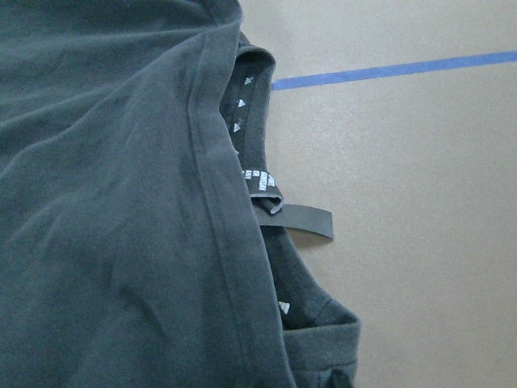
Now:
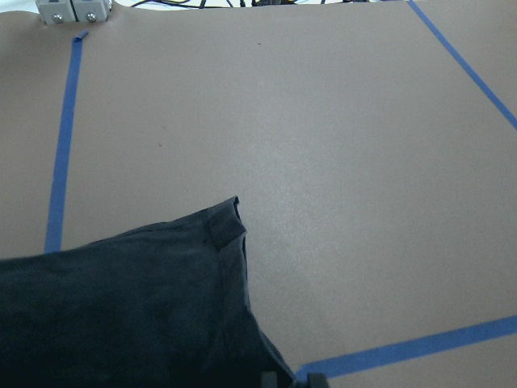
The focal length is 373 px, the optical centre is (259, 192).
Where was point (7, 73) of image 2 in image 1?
out of view
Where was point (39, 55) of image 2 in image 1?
out of view
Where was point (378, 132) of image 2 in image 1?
out of view
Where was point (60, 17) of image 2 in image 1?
out of view
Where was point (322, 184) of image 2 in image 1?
out of view
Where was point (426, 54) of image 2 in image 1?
out of view
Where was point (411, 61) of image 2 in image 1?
out of view
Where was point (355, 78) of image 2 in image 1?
out of view
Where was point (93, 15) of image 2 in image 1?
out of view
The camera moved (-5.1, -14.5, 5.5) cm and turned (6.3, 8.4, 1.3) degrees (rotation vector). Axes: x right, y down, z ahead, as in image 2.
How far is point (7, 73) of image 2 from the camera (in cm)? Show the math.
Same point in image 1: out of view, so can't triangulate
Depth ≈ 34.3 cm
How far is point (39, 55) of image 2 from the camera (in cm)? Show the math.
Same point in image 1: out of view, so can't triangulate
Depth ≈ 36.3 cm
